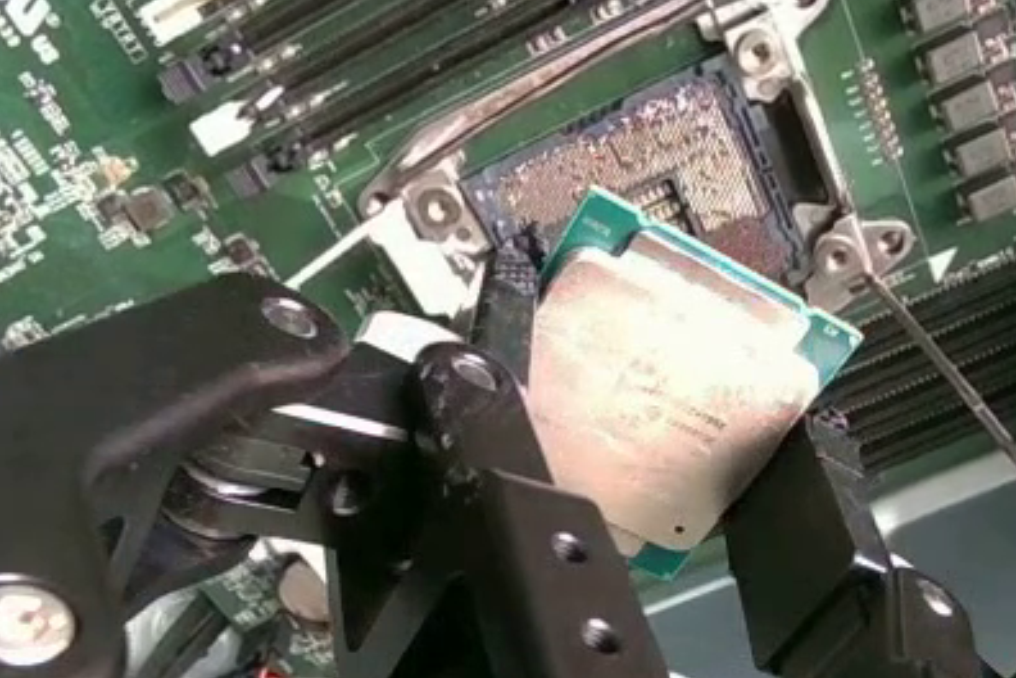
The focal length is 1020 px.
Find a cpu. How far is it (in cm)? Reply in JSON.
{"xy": [670, 376], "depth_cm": 14.5}
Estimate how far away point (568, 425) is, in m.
0.147
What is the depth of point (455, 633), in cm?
9.3
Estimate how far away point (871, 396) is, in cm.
23.7
